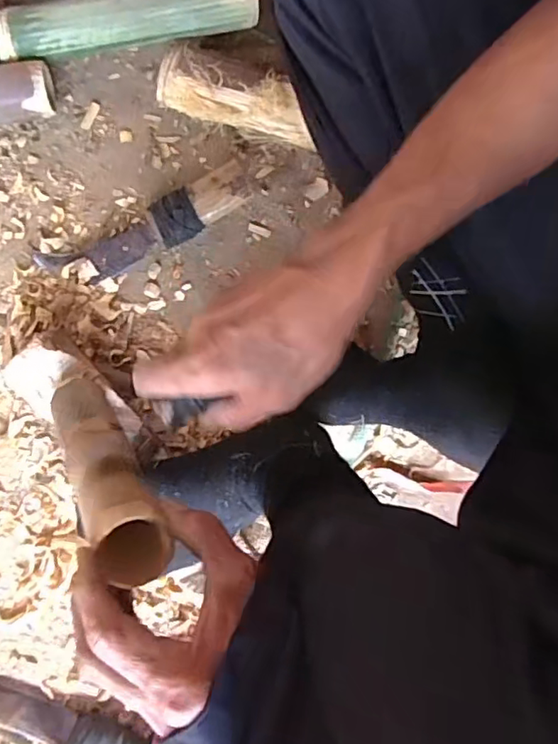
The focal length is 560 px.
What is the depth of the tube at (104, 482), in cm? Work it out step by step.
Edges: (58, 386), (149, 582)
True size ≈ 16.3 cm
Size in pixels = √((149 − 58)² + (582 − 386)²) = 216 px
Depth = focal length × true size ÷ size in pixels = 560 × 16.3 ÷ 216 = 42.3 cm
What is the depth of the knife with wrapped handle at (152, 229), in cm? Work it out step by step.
Edges: (41, 268), (245, 174)
True size ≈ 23.6 cm
Size in pixels = √((245 − 41)² + (268 − 174)²) = 225 px
Depth = focal length × true size ÷ size in pixels = 560 × 23.6 ÷ 225 = 58.7 cm
